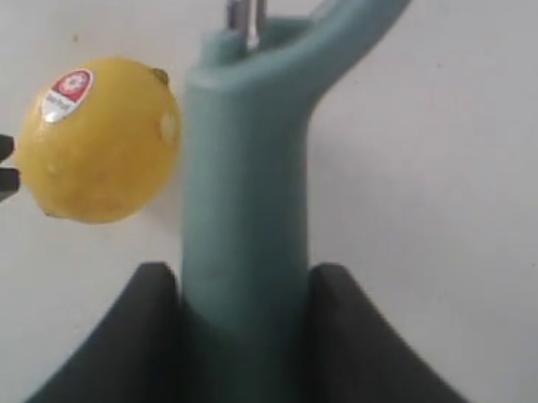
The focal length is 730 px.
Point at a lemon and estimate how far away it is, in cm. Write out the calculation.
Location: (100, 138)
Edge pixels: (84, 221), (113, 56)
Size in pixels = sqrt((113 - 84)**2 + (221 - 56)**2) = 168 px
Actual size ~ 6.1 cm
Distance from the camera = focal length * actual size / size in pixels = 730 * 6.1 / 168 = 26.5 cm
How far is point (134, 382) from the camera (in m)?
0.085
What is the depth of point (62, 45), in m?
0.307
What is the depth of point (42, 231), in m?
0.311
